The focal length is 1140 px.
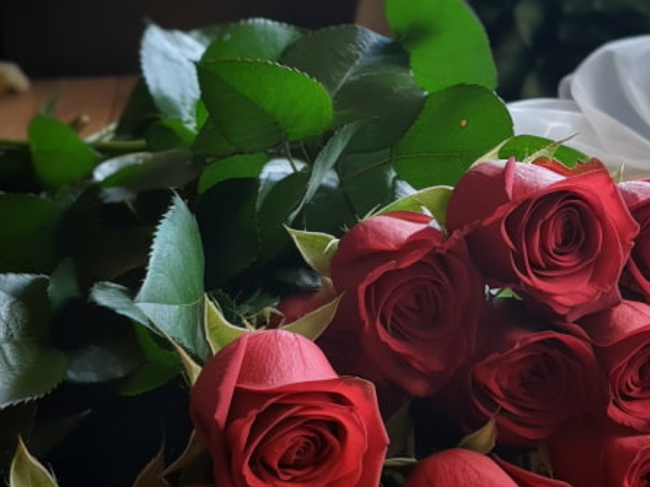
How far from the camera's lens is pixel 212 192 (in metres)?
0.52

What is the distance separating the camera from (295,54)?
55cm

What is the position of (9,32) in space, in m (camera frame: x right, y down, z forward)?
(-0.52, -0.35, 1.95)

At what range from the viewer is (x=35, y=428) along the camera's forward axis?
0.47 metres

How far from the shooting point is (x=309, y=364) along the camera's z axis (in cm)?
37

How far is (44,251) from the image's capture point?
530 millimetres

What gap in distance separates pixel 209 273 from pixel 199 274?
6 cm

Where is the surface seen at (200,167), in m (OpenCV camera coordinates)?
(-0.06, -0.04, 0.54)

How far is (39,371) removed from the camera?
440 millimetres

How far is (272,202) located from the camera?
1.63ft

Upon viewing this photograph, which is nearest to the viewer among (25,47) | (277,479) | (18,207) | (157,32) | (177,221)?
(277,479)

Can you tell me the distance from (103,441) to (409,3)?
25 cm

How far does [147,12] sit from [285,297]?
1.58 meters

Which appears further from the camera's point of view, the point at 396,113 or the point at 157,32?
the point at 157,32

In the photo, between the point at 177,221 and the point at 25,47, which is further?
the point at 25,47

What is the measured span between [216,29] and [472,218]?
1.32ft

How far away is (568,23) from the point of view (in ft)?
4.10

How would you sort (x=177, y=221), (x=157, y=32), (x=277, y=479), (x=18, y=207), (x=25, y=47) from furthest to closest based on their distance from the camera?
(x=25, y=47), (x=157, y=32), (x=18, y=207), (x=177, y=221), (x=277, y=479)

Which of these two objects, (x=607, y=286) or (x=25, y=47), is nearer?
(x=607, y=286)

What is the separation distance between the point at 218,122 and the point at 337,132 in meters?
0.05

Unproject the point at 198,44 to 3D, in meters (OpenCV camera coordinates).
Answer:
(-0.08, -0.13, 0.73)

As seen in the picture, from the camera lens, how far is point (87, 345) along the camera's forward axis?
18.2 inches

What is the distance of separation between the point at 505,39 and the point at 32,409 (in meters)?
0.93
